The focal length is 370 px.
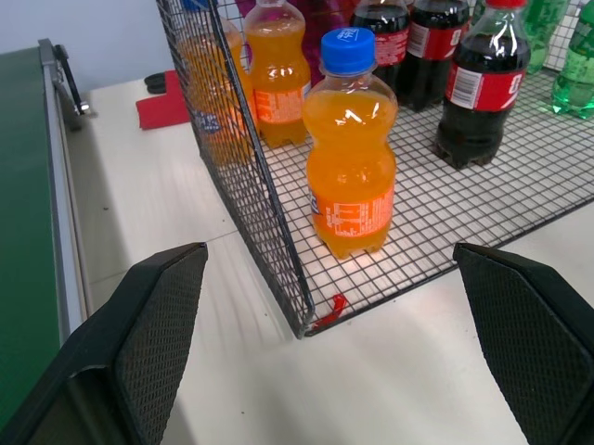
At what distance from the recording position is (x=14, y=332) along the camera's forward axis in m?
0.184

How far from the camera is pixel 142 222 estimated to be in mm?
343

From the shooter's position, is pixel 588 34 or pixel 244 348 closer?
pixel 244 348

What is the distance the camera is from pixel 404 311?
0.855ft

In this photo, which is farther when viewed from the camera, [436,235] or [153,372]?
[436,235]

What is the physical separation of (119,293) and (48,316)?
0.510ft

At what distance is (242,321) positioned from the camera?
0.263 meters

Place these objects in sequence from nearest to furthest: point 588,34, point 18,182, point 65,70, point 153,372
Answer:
point 153,372 → point 18,182 → point 588,34 → point 65,70

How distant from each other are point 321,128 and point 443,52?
0.241 meters

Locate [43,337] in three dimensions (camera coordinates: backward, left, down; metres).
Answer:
(-0.180, 0.125, 0.057)

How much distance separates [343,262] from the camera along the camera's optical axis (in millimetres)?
295

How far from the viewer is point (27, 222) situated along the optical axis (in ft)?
0.808

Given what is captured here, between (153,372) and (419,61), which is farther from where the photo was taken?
(419,61)

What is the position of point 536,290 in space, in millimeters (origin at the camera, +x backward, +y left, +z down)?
(-70, -47, 13)

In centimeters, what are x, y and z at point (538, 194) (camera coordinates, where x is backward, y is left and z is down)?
(-34.1, -22.8, -2.7)

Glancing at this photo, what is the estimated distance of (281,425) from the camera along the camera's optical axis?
214 mm

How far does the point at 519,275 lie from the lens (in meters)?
0.075

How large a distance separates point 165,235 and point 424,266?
0.734 feet

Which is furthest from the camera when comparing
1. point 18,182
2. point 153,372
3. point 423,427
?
point 18,182

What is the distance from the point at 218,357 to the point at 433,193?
0.243m

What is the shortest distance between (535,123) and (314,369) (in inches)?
15.30

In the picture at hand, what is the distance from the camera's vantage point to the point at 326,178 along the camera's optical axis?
0.787ft
